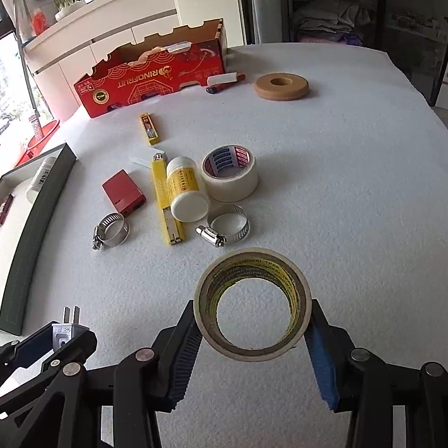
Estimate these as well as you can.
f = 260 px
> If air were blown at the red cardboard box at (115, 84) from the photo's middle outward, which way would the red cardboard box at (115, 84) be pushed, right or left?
left
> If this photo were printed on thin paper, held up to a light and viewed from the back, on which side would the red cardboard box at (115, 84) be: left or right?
right
